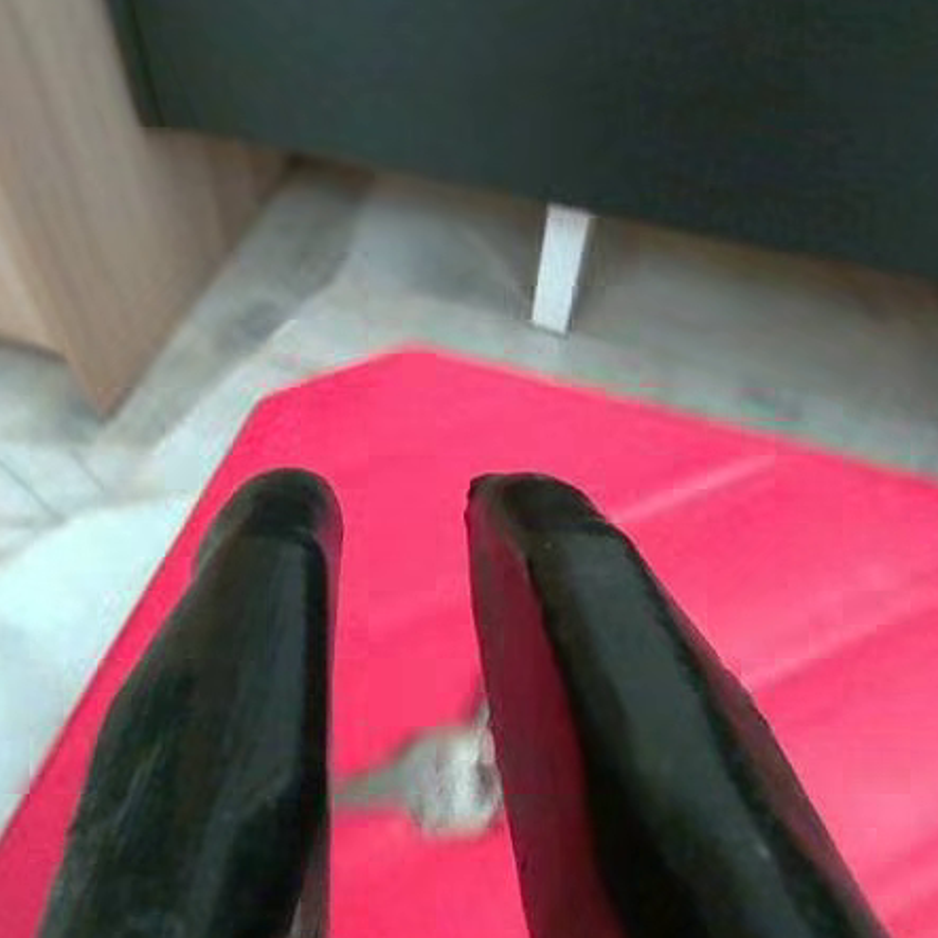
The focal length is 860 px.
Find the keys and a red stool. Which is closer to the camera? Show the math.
Keys: pixel (435, 780), depth ≈ 18.1 cm
Red stool: pixel (877, 619), depth ≈ 21.4 cm
Depths: 18.1 < 21.4
Closer: keys
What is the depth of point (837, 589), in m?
0.219
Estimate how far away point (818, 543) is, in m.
0.227
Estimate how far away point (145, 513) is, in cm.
76.1
